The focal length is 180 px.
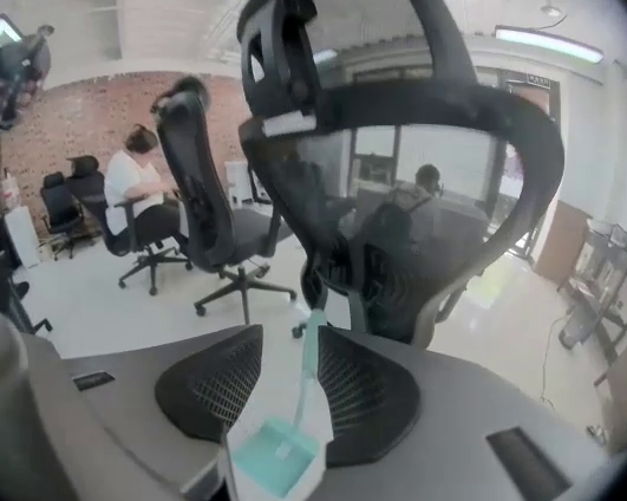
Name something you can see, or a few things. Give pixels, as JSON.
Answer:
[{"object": "dustpan", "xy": [273, 462]}]

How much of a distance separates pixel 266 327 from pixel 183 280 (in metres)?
1.27

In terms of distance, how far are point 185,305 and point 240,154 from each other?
4671mm

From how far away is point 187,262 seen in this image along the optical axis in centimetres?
208.7

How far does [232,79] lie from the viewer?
3.38 m

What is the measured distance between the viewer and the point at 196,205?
98.9 centimetres

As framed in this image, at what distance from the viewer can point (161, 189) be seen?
1.37 meters

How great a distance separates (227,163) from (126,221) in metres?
3.94

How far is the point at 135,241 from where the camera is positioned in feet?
4.21

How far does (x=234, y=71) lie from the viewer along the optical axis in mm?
3275

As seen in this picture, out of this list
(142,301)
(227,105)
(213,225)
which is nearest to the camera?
(213,225)

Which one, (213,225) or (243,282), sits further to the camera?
(243,282)

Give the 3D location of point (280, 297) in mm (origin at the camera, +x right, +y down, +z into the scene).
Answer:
(-335, 487, 1817)

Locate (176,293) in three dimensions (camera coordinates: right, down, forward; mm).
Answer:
(-1532, 524, 1679)

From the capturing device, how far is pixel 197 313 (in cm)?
149.0

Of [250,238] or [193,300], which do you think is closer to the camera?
[250,238]

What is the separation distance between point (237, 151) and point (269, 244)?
478.6 centimetres

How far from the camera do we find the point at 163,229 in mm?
1430
